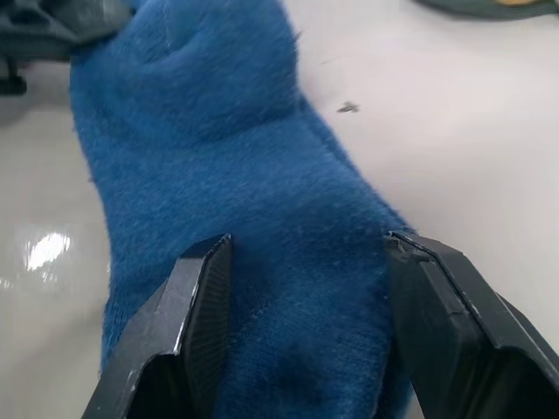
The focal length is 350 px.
Between point (214, 333) and point (31, 357), the one lying at greater depth is point (31, 357).
In camera coordinates, point (38, 318) has a depth of 0.104 m.
Looking at point (460, 295) and point (306, 196), what sits nearer the lens is point (460, 295).
The distance from point (99, 32) to point (387, 351) is 0.152 m.
Measured from the camera, point (387, 351) is 0.086 m away.
